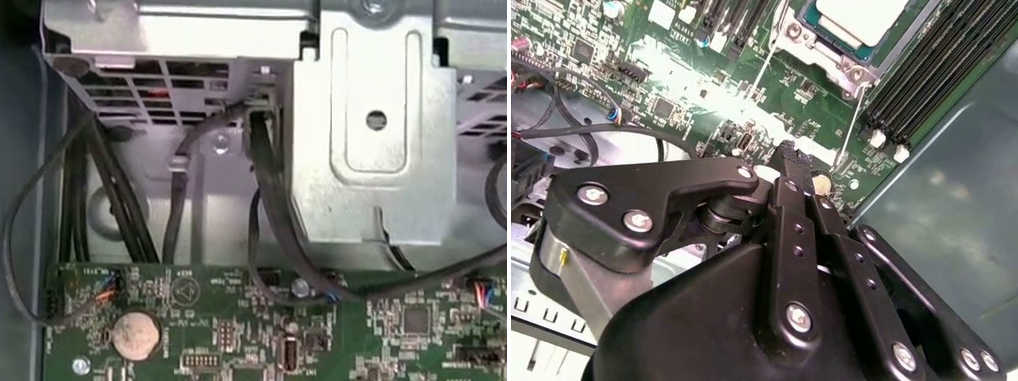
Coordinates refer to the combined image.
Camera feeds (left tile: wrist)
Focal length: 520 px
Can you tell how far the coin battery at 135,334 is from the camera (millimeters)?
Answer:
About 214 mm from the camera.
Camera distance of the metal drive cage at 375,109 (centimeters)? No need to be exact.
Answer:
Roughly 15 cm.
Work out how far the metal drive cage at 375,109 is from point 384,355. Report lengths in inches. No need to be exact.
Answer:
Just about 5 in.
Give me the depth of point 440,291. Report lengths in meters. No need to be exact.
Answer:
0.23 m from the camera.
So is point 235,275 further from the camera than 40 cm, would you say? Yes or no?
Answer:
No.
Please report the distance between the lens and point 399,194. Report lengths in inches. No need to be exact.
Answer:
It's about 6 in away.
